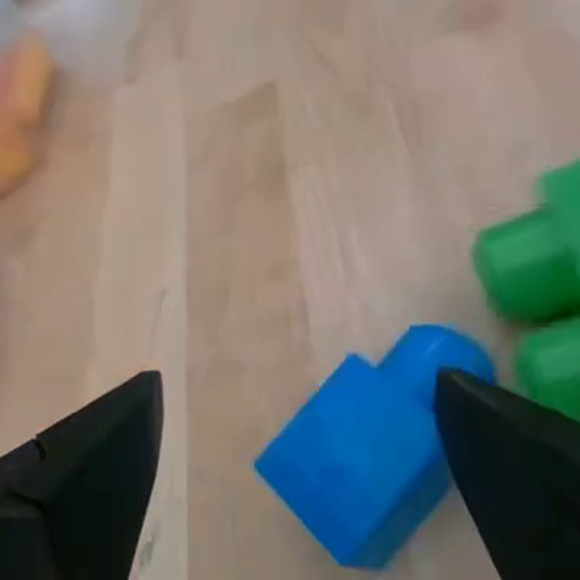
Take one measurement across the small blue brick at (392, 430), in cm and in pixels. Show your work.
True span ~ 6.1 cm
Edges: (305, 528), (472, 342)
Span in pixels = sqrt((472 - 305)**2 + (528 - 342)**2) = 250 px
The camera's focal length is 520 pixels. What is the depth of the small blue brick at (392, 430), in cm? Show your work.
Depth = focal length * true span / span in pixels = 520 * 6.1 / 250 = 12.7 cm
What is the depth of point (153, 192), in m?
0.246
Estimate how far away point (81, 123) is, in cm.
30.5
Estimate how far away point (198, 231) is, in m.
0.222
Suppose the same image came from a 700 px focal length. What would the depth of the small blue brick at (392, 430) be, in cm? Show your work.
Depth = focal length * true span / span in pixels = 700 * 6.1 / 250 = 17.1 cm
